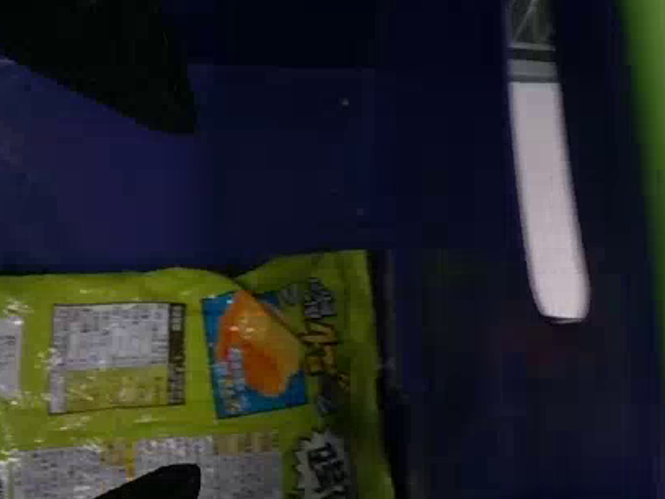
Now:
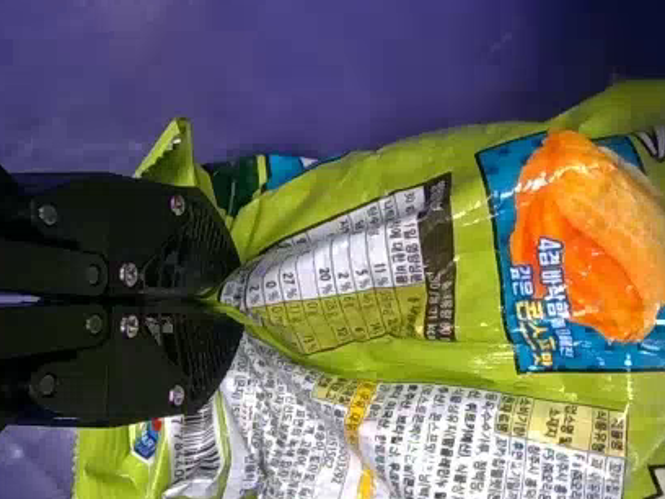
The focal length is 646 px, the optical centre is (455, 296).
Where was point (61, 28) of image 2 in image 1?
out of view
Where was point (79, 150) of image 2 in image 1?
out of view
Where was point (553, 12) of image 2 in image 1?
[231, 208]
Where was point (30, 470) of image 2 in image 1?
out of view
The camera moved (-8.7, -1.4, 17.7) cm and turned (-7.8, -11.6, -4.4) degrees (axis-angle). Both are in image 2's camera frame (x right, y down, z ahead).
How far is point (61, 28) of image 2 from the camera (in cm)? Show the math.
Same point in image 1: out of view, so can't triangulate
Estimated depth ≈ 23.3 cm
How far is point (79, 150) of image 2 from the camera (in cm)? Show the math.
Same point in image 1: out of view, so can't triangulate
Estimated depth ≈ 23.3 cm
